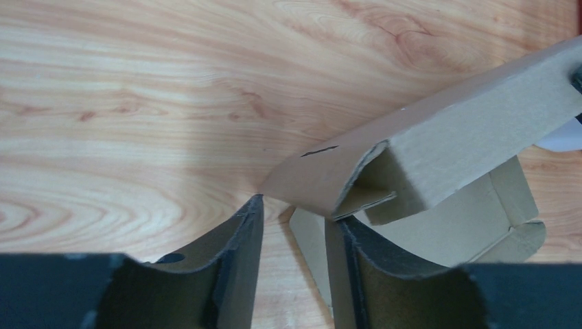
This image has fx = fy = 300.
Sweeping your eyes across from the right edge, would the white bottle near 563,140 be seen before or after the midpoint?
before
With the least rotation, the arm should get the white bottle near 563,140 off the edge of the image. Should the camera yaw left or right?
left
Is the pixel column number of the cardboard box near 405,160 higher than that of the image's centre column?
yes
